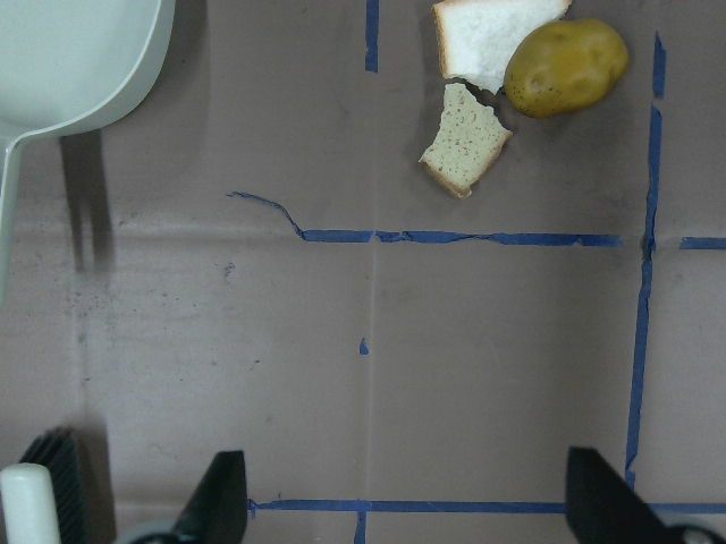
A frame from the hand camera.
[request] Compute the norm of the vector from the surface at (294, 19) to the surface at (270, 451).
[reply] Around 364 millimetres.
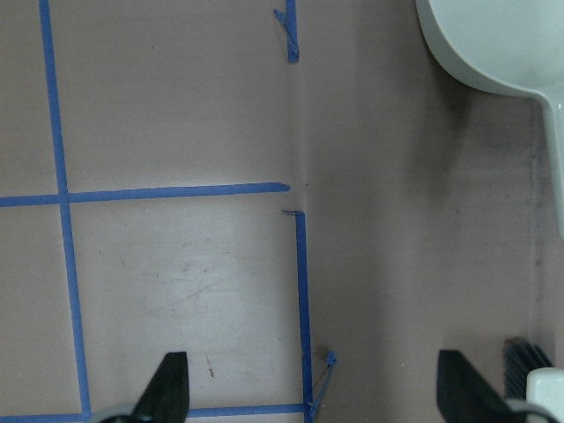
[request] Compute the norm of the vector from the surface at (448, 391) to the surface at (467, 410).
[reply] Around 13 millimetres.
